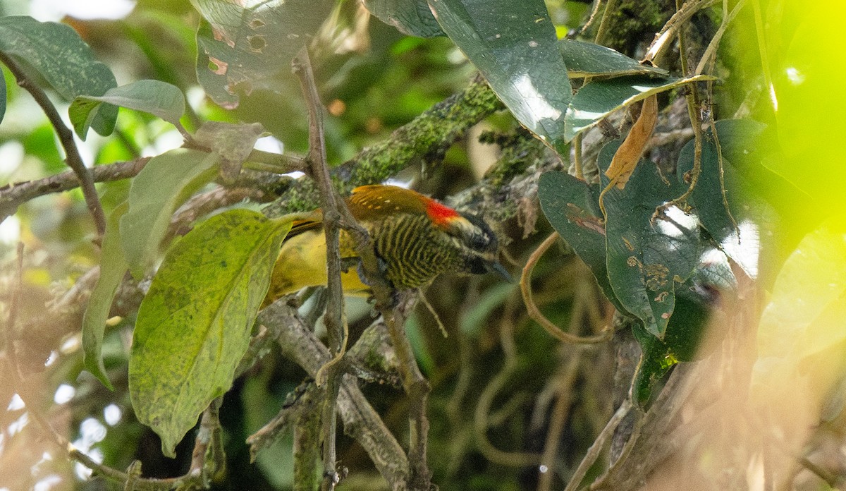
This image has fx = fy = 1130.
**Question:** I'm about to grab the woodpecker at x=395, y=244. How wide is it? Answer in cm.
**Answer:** I'd estimate 5.8cm.

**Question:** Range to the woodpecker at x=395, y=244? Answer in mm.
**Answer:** It's about 645mm away.

